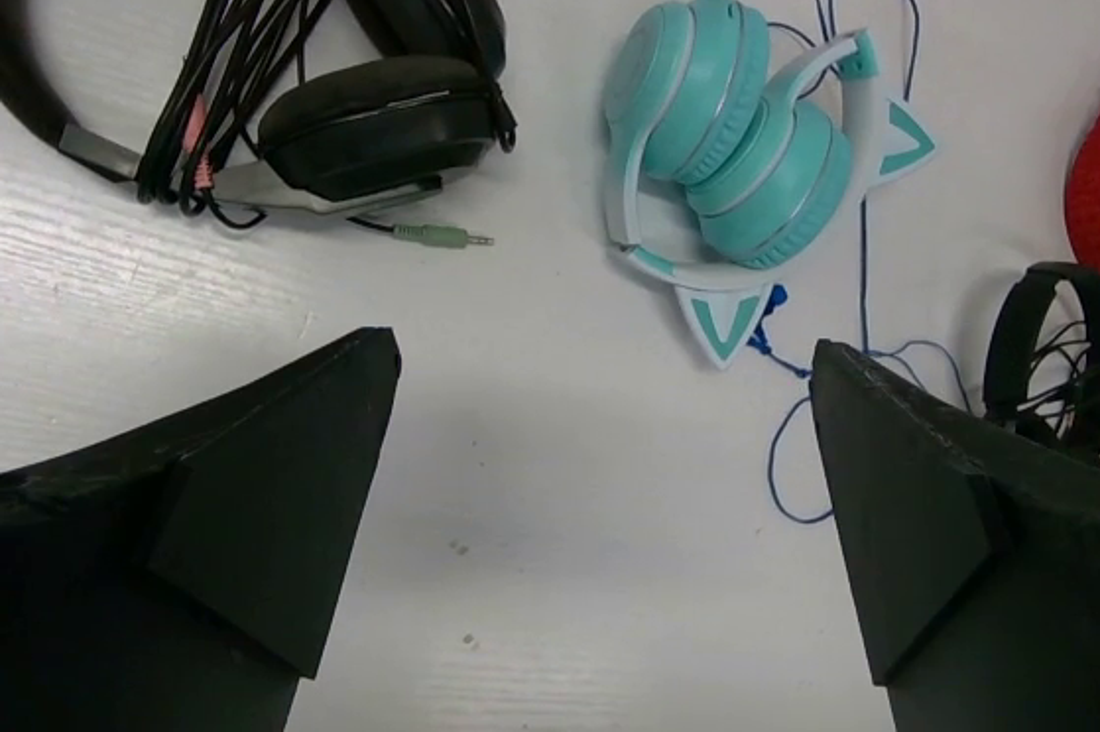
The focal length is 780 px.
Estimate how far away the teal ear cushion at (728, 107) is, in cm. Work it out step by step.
Physical span ~ 7.7 cm
Edges: (703, 179), (761, 16)
Apparent span = sqrt((761 - 703)**2 + (179 - 16)**2) = 173 px
Depth = focal length * physical span / apparent span = 780 * 7.7 / 173 = 34.7 cm
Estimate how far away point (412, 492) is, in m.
0.331
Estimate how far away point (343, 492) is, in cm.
12.5
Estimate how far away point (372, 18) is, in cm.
31.3
